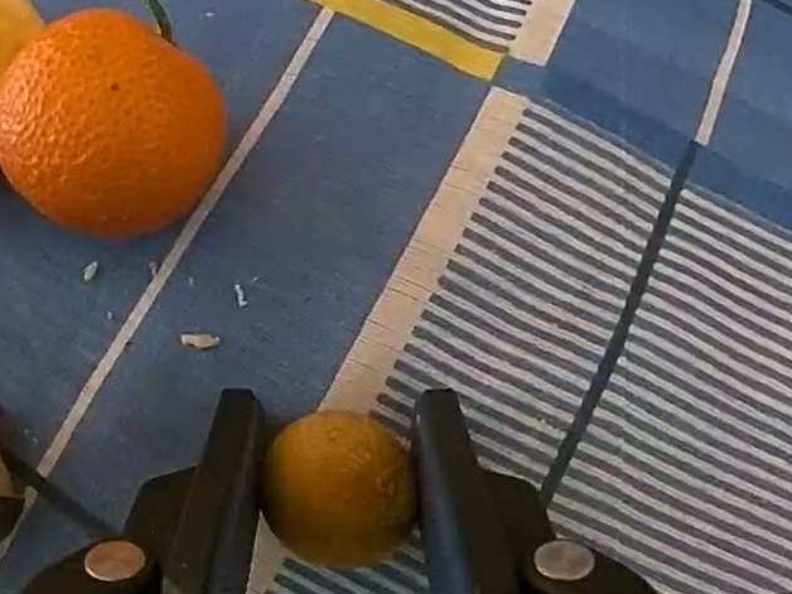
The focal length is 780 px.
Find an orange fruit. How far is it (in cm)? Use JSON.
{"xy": [110, 125], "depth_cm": 11.2}
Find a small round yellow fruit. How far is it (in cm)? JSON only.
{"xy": [334, 472], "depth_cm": 10.6}
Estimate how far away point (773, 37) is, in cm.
14.4
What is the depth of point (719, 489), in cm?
11.5
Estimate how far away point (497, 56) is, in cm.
14.6
